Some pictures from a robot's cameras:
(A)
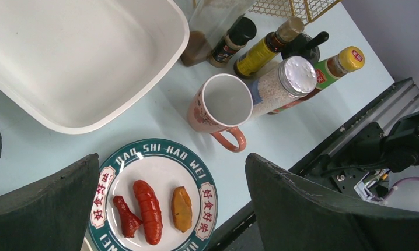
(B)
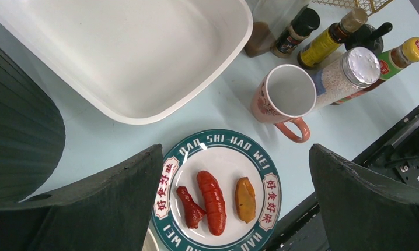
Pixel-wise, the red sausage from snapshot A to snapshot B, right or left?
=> Right.
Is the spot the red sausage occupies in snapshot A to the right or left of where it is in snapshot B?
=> Left.
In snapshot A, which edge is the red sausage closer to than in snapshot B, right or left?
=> Left.
